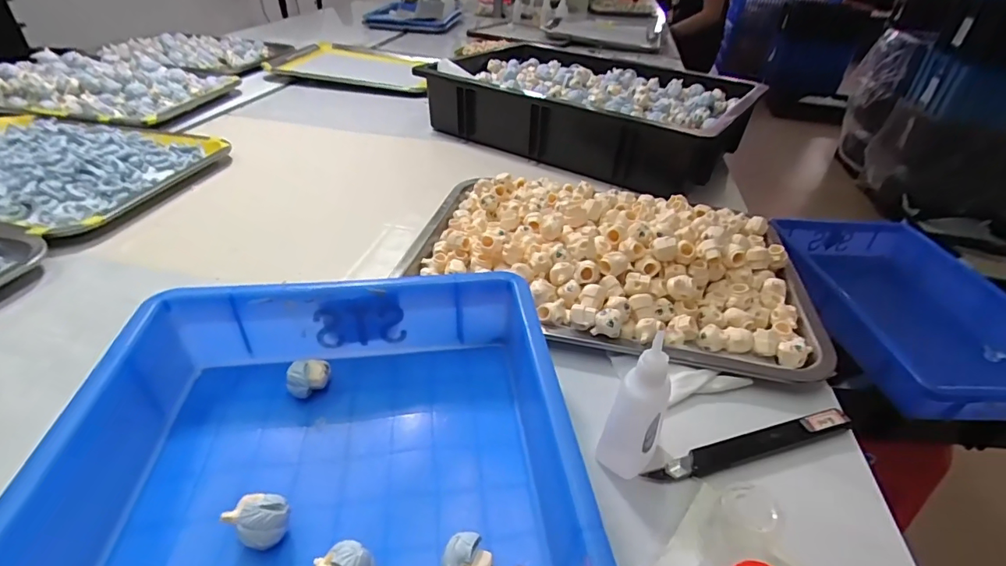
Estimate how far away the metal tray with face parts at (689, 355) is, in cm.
43.7
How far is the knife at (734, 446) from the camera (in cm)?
29.3
